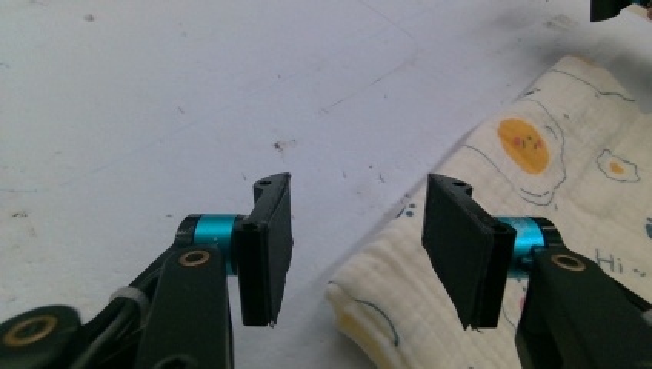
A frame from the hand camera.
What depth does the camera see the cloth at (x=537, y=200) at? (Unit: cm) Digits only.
18
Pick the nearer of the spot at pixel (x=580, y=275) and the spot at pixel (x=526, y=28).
spot at pixel (x=580, y=275)
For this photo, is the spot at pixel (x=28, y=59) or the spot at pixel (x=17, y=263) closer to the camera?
spot at pixel (x=17, y=263)
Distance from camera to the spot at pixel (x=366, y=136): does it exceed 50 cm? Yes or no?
No.
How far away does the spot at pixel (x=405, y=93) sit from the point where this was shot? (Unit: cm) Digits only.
23
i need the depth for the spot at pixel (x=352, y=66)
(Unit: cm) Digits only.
24
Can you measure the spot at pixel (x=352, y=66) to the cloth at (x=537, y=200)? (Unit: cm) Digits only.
14
